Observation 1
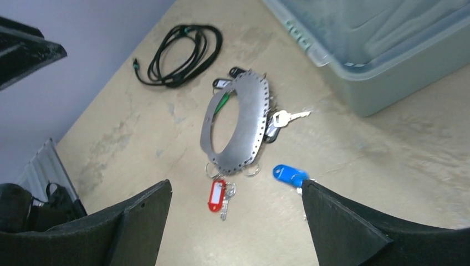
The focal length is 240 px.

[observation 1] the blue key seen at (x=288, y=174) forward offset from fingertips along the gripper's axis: 9.6 centimeters
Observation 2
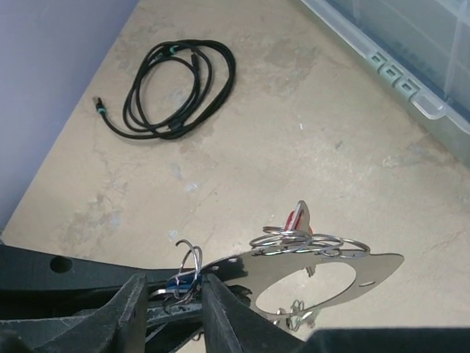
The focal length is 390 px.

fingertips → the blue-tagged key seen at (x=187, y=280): 2.1 centimeters
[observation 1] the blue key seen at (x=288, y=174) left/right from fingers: 6.7 centimeters to the right
